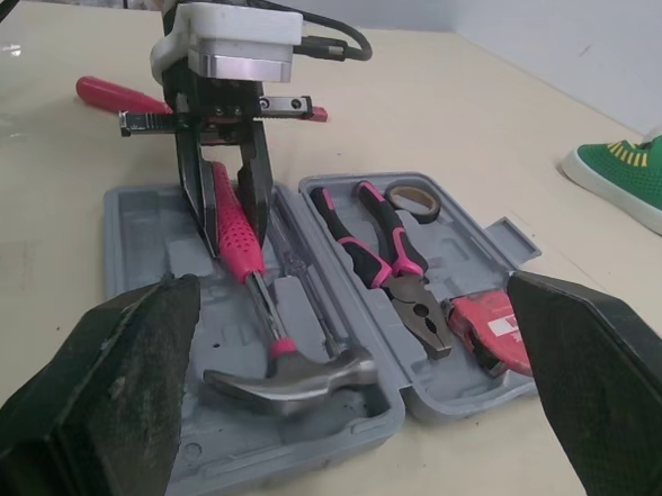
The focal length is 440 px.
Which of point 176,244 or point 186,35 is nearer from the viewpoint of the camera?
point 186,35

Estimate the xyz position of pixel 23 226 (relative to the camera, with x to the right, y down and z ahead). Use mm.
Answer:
(-185, -13, 262)

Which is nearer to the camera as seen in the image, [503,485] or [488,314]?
[503,485]

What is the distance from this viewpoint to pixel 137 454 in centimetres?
6.4

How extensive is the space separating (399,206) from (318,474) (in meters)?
0.203

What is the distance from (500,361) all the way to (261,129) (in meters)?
0.183

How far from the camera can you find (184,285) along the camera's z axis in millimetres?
89

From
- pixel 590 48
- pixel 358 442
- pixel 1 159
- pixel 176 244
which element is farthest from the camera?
pixel 590 48

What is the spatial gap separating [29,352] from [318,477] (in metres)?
0.143

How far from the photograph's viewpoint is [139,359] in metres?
0.065

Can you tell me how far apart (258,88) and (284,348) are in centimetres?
13.7

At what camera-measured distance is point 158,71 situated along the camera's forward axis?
0.240 m

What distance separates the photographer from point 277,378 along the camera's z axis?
7.33 inches

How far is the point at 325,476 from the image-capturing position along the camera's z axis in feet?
0.615

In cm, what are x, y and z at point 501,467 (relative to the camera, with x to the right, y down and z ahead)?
(7.9, 10.2, 20.7)

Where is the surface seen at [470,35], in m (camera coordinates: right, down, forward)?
(0.266, -0.408, 0.843)

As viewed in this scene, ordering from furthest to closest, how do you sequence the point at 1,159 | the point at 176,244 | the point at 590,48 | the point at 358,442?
the point at 590,48 → the point at 1,159 → the point at 176,244 → the point at 358,442

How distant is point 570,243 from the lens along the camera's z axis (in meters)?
0.370

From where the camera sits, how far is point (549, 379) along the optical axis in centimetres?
8.4

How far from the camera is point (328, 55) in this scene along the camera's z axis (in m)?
0.224

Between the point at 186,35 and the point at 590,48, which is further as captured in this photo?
the point at 590,48

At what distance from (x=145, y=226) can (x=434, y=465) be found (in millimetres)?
206

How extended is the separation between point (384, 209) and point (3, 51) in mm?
419
